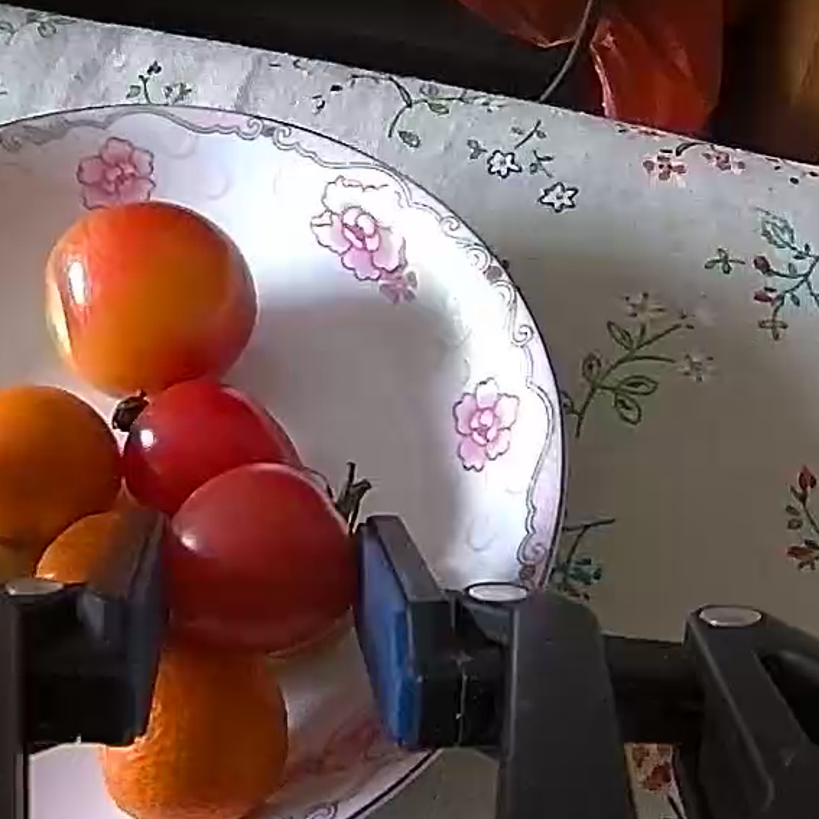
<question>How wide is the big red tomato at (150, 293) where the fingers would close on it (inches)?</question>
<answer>About 1.6 inches</answer>
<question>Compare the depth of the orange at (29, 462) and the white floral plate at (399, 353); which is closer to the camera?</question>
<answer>The orange</answer>
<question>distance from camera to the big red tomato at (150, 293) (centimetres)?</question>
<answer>About 20.5 centimetres</answer>
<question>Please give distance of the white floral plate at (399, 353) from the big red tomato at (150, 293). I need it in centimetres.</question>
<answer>About 5.4 centimetres</answer>
